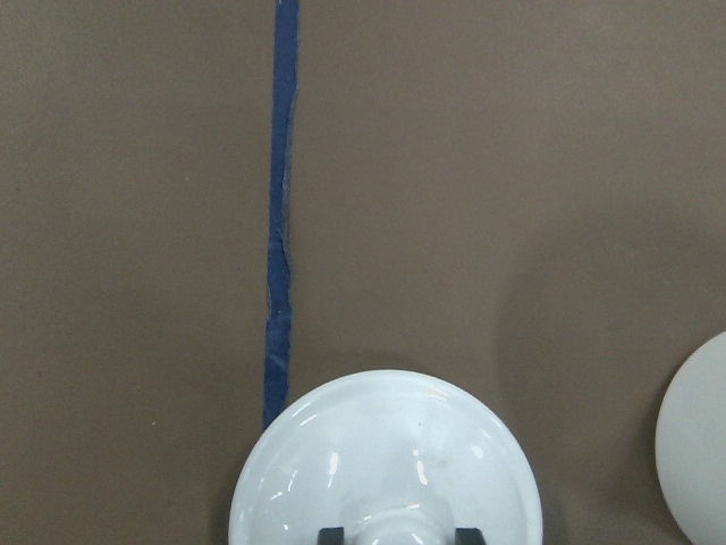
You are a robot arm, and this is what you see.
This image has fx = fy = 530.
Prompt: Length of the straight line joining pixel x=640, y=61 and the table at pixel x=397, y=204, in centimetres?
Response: 12.0 cm

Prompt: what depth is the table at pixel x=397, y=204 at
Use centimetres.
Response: 21.0 cm

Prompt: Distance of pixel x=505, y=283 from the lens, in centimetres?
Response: 20.9 cm

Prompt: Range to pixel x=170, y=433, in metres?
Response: 0.198 m

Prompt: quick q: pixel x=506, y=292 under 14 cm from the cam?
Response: no

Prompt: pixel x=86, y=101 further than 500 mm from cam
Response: no

